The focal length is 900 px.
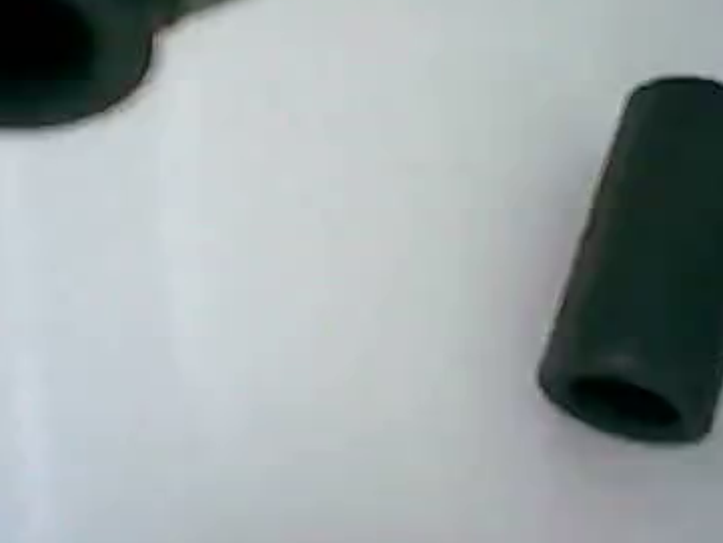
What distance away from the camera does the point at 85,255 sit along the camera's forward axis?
0.25 metres

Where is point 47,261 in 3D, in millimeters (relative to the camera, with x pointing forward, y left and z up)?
(252, 87, 3)

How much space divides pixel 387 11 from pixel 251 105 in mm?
51

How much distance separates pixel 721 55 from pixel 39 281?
0.22 meters

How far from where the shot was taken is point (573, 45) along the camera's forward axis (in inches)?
11.10

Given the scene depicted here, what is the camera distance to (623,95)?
283 millimetres

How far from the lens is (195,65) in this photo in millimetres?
264

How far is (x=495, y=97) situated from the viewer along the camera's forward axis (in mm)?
277

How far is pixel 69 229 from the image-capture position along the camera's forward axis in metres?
0.25

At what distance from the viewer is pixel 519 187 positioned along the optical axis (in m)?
0.28

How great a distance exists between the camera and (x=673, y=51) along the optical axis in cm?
28.7

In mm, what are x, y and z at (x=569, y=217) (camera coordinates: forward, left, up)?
(277, -64, 17)

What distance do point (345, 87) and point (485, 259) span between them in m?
0.07

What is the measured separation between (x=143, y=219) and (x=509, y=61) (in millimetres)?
121
